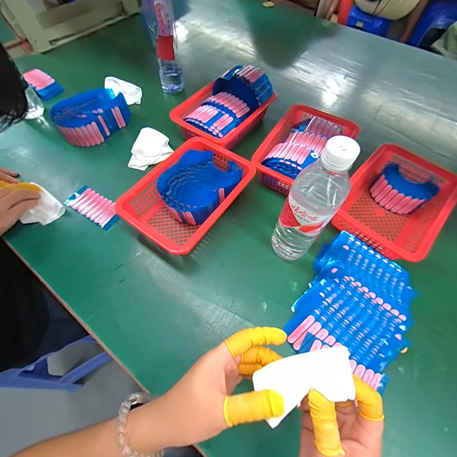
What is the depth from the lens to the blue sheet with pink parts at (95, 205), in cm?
45.1
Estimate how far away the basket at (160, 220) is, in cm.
43.3
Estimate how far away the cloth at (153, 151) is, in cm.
51.9
